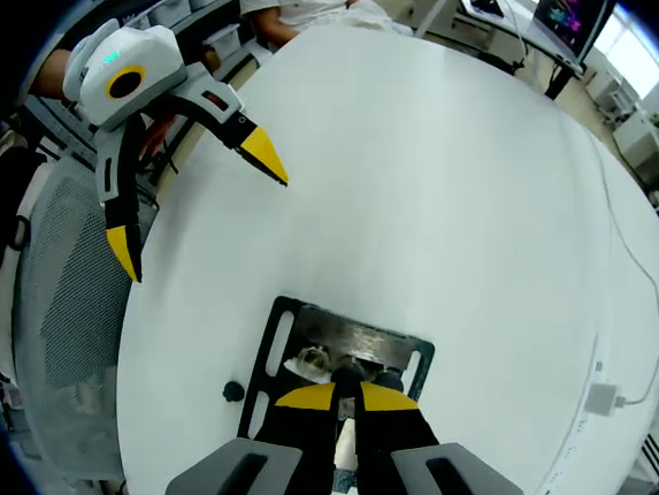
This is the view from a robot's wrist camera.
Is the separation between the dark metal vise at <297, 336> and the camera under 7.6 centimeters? No
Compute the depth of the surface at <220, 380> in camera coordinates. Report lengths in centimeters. 18.0 centimeters
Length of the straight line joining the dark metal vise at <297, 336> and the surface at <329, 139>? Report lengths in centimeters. 19.7 centimeters
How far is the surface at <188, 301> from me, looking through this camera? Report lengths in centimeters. 20.3 centimeters
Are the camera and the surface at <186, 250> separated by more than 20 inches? No
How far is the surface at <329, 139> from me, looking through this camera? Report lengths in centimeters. 24.3 centimeters
